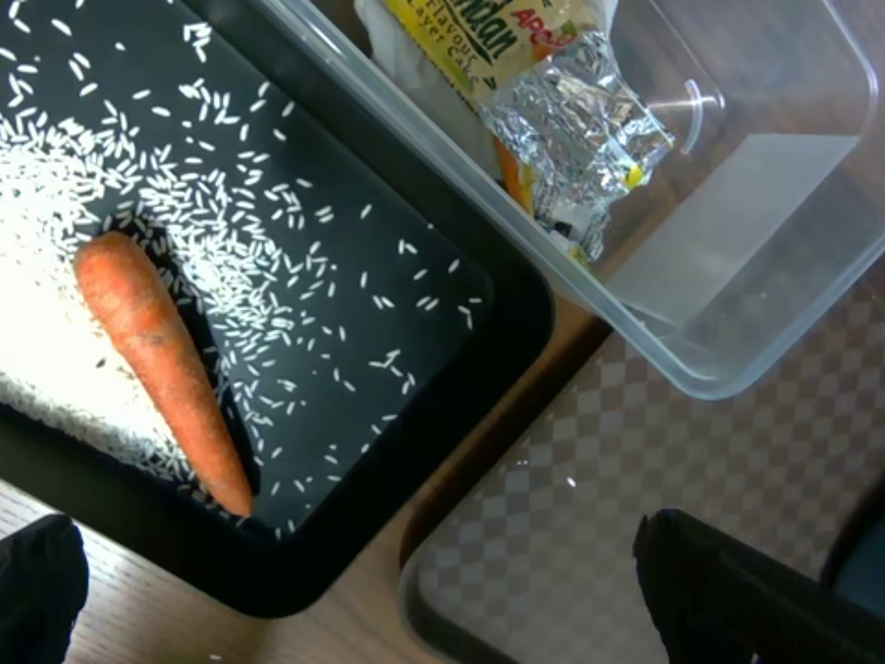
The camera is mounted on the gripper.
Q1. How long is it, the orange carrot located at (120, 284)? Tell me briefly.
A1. I'd guess 0.13 m.

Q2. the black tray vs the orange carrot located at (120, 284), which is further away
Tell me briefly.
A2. The more distant is the black tray.

